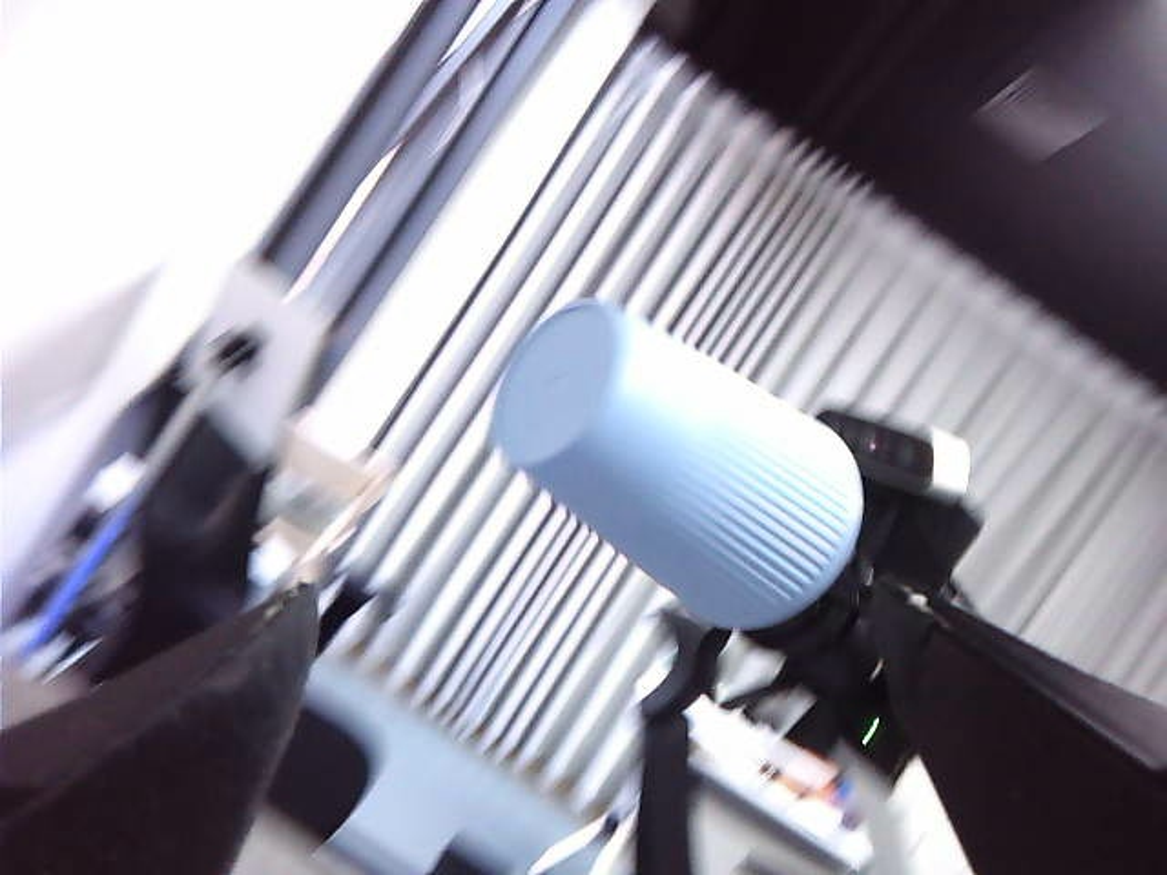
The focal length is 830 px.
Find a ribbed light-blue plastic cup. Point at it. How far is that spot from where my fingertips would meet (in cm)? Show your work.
Where the fingertips would meet: at (596, 605), depth ≈ 13.3 cm
Ribbed light-blue plastic cup: at (706, 478), depth ≈ 32.1 cm
Forward = object depth - fingertip depth = 32.1 - 13.3 = 18.8 cm
Right of the fingertips ≈ 4.3 cm
Down from the fingertips ≈ -1.1 cm
Total distance = √(forward² + right² + down²) = √(18.8² + 4.3² + (-1.1)²) = 19.3 cm
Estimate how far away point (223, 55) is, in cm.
111.7
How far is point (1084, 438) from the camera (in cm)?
331.6
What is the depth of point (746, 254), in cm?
304.8
